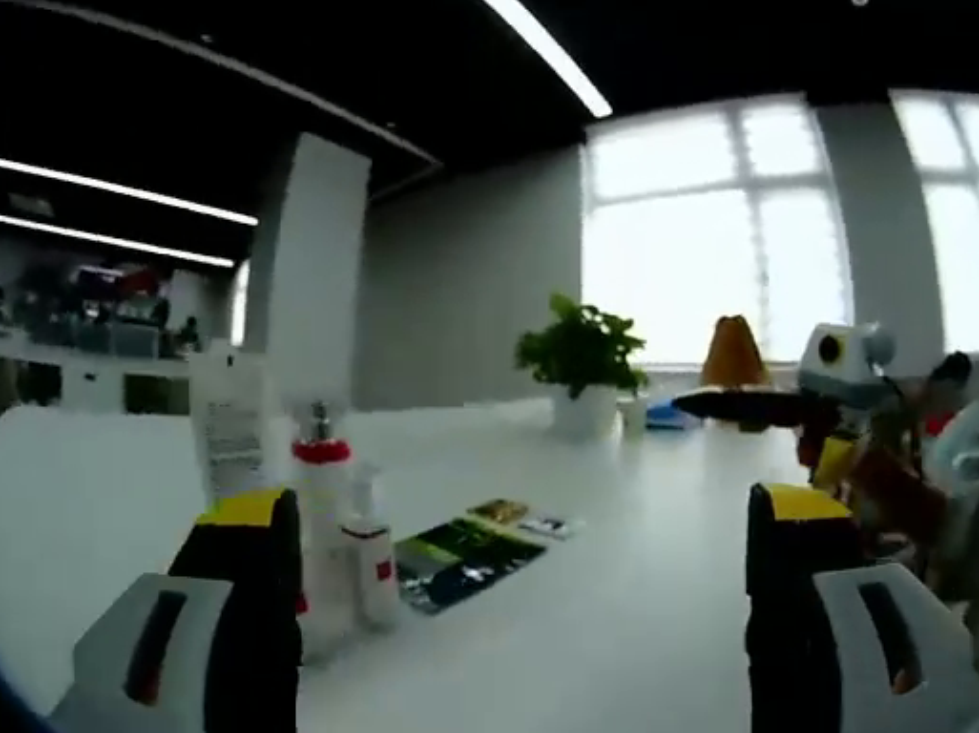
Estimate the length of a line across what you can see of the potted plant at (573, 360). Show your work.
True span ≈ 27.8 cm
Opposite edges: (536, 332), (617, 393)
Span in pixels = sqrt((617 - 536)^2 + (393 - 332)^2) = 101 px
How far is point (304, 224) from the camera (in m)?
2.66
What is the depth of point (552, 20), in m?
2.03
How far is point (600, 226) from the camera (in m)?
2.75
